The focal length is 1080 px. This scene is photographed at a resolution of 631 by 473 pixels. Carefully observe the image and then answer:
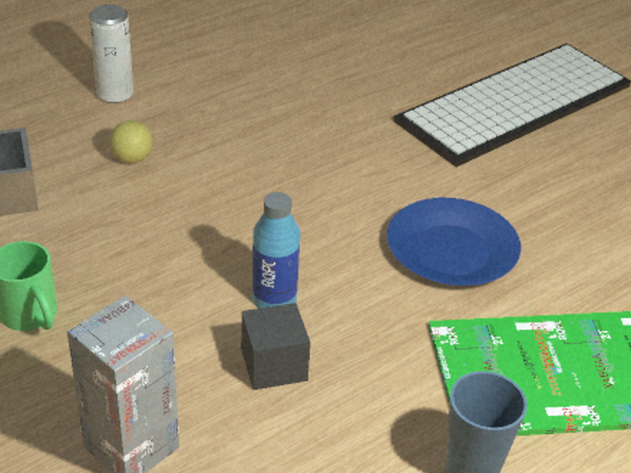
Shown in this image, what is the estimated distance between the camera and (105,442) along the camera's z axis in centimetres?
103.5

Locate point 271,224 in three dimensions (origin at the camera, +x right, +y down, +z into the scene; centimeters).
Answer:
(-4.7, -1.3, 116.8)

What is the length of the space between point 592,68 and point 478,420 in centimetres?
77.2

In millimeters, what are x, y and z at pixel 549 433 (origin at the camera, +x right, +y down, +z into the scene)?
(243, 204, 1126)

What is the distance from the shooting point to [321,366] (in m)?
1.182

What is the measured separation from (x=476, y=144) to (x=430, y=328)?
0.355 meters

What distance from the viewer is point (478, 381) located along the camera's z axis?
3.403 ft

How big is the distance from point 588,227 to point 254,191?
430 millimetres

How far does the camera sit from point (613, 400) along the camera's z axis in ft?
3.786

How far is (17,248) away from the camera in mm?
1201

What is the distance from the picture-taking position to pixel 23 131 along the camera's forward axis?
1.374 m

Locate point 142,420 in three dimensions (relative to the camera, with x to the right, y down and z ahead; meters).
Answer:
(-0.162, 0.173, 1.012)

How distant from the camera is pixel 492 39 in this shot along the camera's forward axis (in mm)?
1729

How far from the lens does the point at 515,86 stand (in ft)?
5.236

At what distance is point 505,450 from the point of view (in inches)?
40.00

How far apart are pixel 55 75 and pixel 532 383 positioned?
2.781 feet
